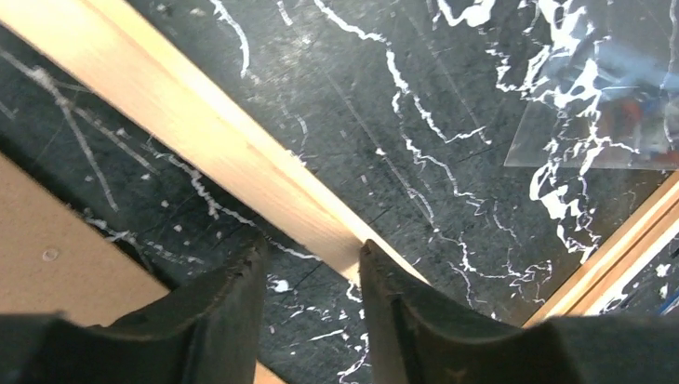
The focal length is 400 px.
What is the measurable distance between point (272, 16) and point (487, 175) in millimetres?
129

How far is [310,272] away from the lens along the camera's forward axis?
17.2cm

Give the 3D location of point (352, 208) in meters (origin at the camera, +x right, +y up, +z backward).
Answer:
(0.005, -0.007, -0.168)

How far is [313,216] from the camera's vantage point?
0.482ft

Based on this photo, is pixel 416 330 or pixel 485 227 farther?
pixel 485 227

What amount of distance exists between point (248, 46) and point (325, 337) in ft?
0.45

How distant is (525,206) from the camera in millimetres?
224

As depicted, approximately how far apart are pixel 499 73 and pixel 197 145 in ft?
0.42

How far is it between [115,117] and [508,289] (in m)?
0.24

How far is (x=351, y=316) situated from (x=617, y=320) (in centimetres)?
17.2

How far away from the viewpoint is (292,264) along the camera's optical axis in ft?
0.54

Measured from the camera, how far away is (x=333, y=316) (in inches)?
7.53

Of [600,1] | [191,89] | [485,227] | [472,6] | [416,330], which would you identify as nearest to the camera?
[416,330]

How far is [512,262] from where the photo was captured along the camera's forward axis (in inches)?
9.58

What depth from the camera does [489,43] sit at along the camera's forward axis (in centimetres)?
16.3

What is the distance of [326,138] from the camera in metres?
0.15

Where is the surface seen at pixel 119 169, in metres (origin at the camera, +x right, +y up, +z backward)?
(-0.067, 0.007, -0.118)

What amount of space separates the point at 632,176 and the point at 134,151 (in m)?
0.29

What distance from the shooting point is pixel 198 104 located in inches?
4.39

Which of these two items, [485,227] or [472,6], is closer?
[472,6]

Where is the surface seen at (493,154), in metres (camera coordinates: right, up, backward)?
(0.072, 0.017, -0.193)

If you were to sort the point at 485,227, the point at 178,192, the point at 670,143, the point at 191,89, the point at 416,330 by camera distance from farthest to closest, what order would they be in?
the point at 670,143 > the point at 485,227 > the point at 178,192 > the point at 191,89 > the point at 416,330
